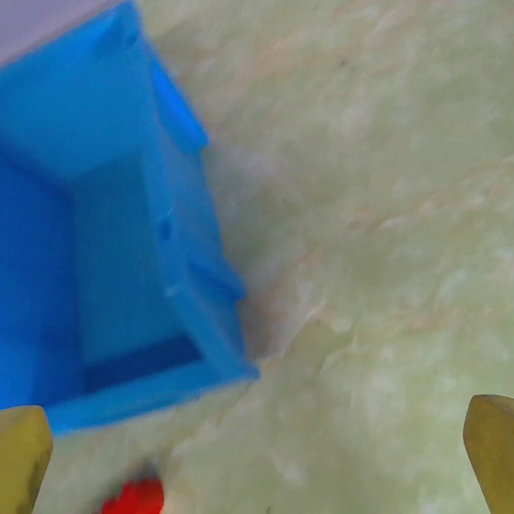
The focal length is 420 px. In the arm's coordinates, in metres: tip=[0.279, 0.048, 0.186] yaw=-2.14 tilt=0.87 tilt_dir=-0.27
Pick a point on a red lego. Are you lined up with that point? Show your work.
Red lego: at (141, 497)
Spot straight below the gripper: (353, 421)
Offset right in the picture ≈ -0.124 m
Offset up in the picture ≈ -0.039 m
Picture right, in the arm's axes = (cos(yaw), sin(yaw)) = (cos(-2.14), sin(-2.14)) = (-0.539, -0.842)
Picture up, in the arm's axes = (-sin(yaw), cos(yaw)) = (0.842, -0.539)
Move = offset right · picture right + offset up · picture up = -0.124 · (-0.539, -0.842) + (-0.039) · (0.842, -0.539) = (0.034, 0.125) m
Goal = tip + move = (0.279, 0.048) + (0.034, 0.125) = (0.313, 0.173) m
Length of the move = √(0.034² + 0.125²) = 0.130 m
Lined up (within 0.02 m)? 0.130 ≥ 0.02, so no
